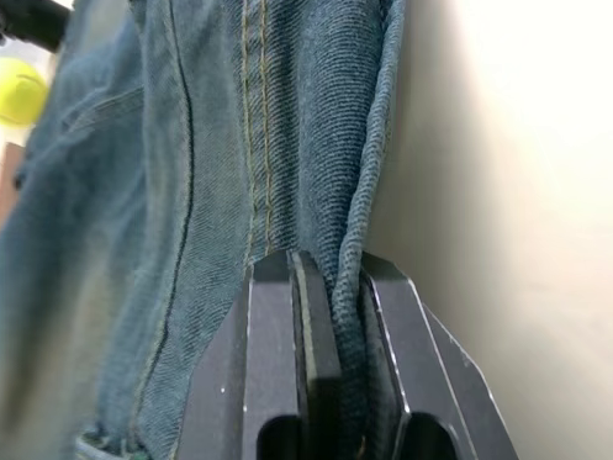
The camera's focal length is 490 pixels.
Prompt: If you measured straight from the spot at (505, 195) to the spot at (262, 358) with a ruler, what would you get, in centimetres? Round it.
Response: ~6 cm

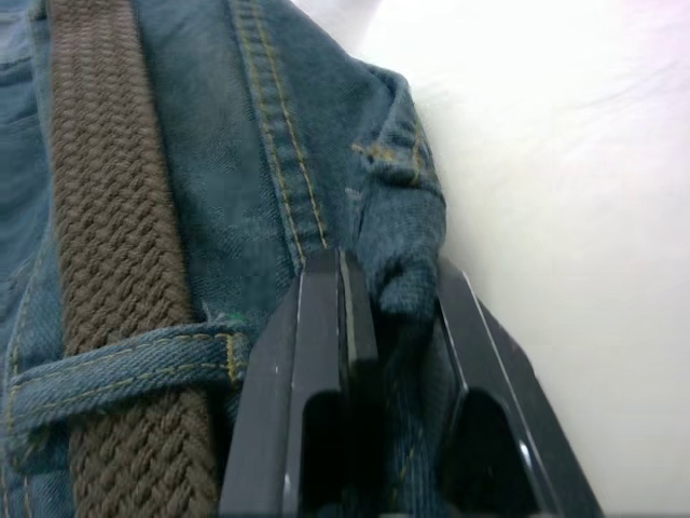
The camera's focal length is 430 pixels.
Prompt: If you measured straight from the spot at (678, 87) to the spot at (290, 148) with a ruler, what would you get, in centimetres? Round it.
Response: ~11 cm

